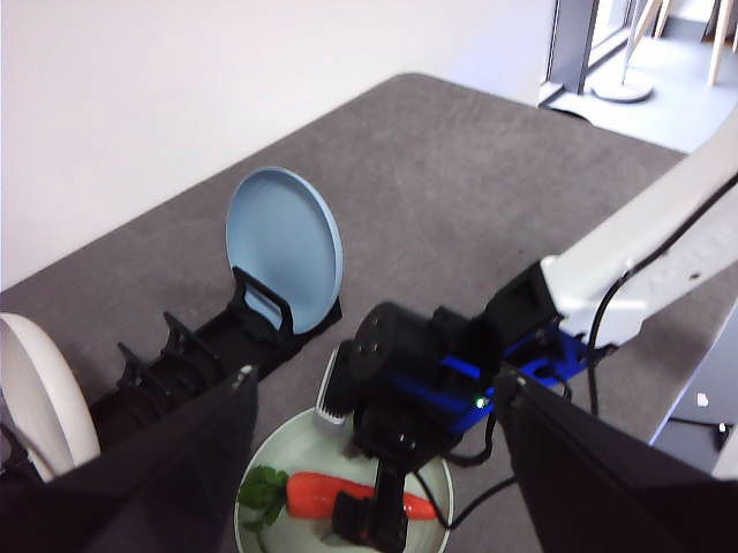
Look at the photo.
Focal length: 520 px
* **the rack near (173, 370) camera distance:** 62.0 cm.
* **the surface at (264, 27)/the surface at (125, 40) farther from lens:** The surface at (264, 27).
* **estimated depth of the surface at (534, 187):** 84.2 cm.
